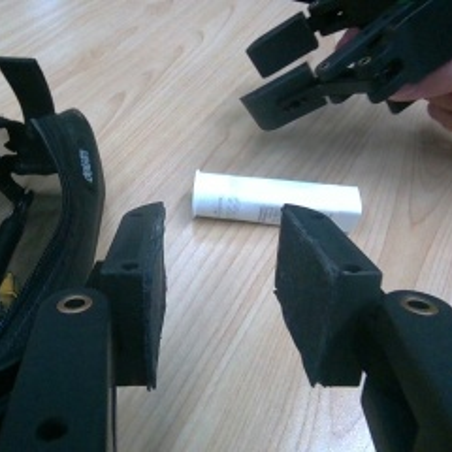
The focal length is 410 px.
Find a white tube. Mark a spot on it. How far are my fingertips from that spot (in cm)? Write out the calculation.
Where the fingertips would meet: pixel (219, 253), depth: about 11.4 cm
White tube: pixel (230, 196), depth: about 21.7 cm
Ahead = object depth - fingertip depth = 21.7 - 11.4 = 10.3 cm
Right of the fingertips: about 1.5 cm
Down from the fingertips: about -2.3 cm
Straight-line distance = sqrt(ahead^2 + right^2 + down^2) = sqrt(10.3^2 + 1.5^2 + (-2.3)^2) = 10.7 cm
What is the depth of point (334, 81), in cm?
20.5
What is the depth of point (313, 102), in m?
0.222
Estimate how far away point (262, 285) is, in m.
0.207
